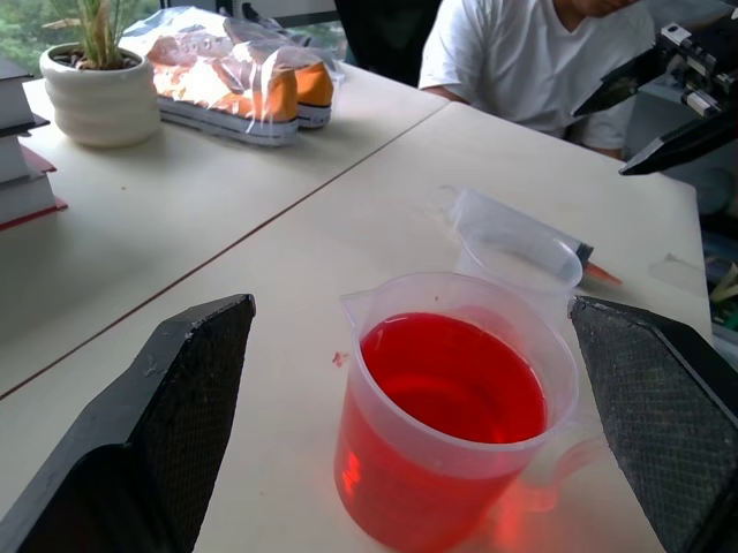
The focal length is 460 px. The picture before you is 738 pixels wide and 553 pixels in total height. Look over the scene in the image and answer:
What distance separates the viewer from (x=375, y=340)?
0.213 meters

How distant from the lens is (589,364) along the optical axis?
94 millimetres

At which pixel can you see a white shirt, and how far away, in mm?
[542, 58], 900 mm

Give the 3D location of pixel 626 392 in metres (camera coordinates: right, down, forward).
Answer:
(0.046, 0.020, 0.079)

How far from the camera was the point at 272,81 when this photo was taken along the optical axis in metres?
0.479

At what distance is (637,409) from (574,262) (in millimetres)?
358

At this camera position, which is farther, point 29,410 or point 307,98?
point 307,98

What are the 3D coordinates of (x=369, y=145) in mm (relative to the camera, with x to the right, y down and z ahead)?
(3, -161, 556)

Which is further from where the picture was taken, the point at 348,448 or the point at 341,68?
the point at 341,68

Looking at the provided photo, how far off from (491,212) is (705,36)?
222mm

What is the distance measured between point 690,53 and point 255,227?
0.347 m

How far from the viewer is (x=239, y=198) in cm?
42.6

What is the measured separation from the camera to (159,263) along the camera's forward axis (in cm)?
34.4

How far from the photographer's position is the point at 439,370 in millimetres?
238

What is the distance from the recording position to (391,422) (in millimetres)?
162

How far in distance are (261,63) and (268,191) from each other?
6.06 inches

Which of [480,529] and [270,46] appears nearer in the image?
[480,529]

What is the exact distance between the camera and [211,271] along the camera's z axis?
0.347 meters
